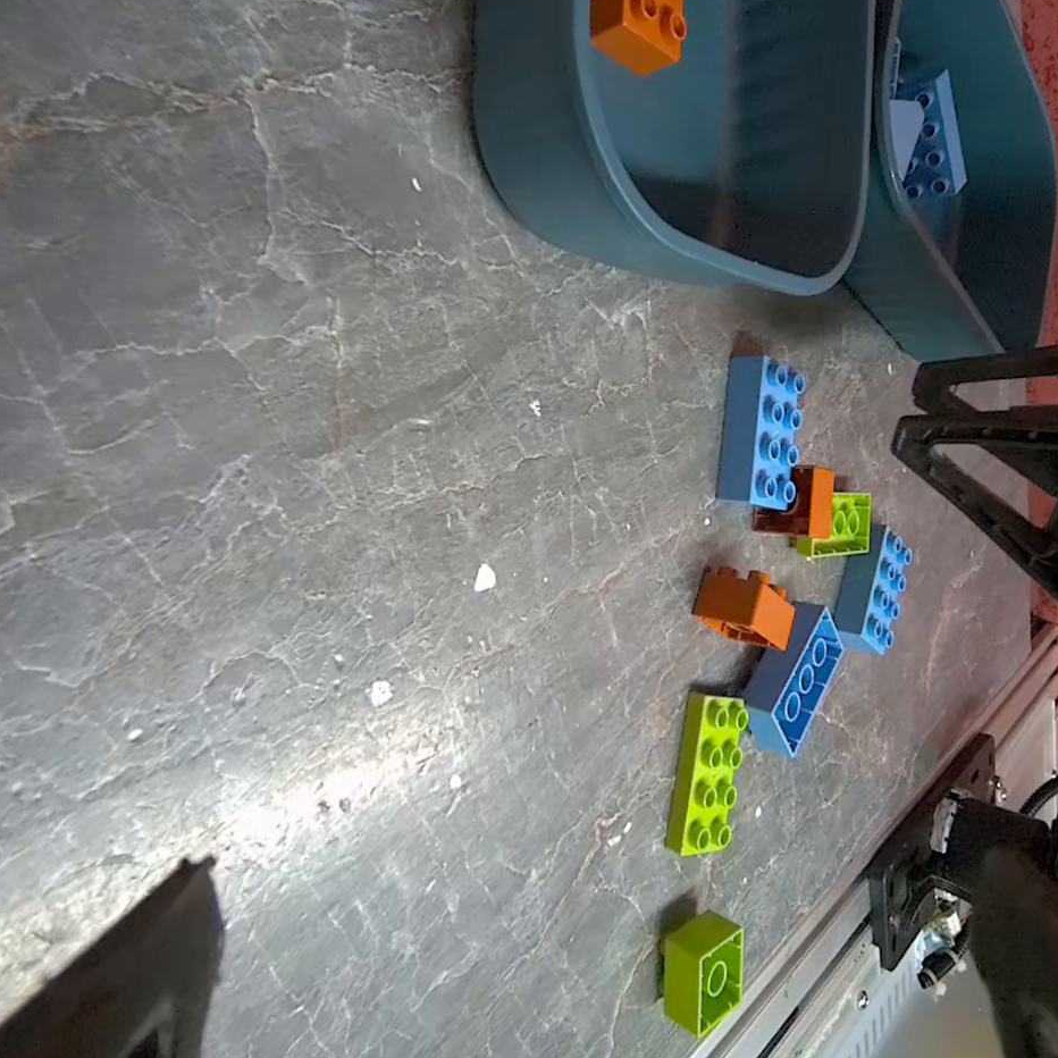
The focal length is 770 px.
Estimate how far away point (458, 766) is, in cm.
25.7
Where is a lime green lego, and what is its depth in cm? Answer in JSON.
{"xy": [715, 716], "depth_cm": 33.9}
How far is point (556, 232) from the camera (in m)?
0.256
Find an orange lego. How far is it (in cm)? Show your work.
Position in the image: (746, 607)
Opposite edges: (698, 592), (793, 618)
Apparent size = √((793 - 698)² + (618 - 592)²) = 98 px
Physical size ≈ 4.3 cm
Depth = focal length · physical size / apparent size = 770 · 4.3 / 98 = 33.8 cm
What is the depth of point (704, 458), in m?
0.350
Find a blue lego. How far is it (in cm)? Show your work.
Position in the image: (791, 679)
Opposite edges: (759, 744), (825, 607)
Apparent size = √((825 - 759)² + (744 - 607)²) = 152 px
Physical size ≈ 7.0 cm
Depth = focal length · physical size / apparent size = 770 · 7.0 / 152 = 35.5 cm
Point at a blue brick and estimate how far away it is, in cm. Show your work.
Position in the image: (867, 607)
Opposite edges: (857, 649), (886, 527)
Apparent size = √((886 - 857)² + (649 - 527)²) = 125 px
Physical size ≈ 6.7 cm
Depth = focal length · physical size / apparent size = 770 · 6.7 / 125 = 41.3 cm
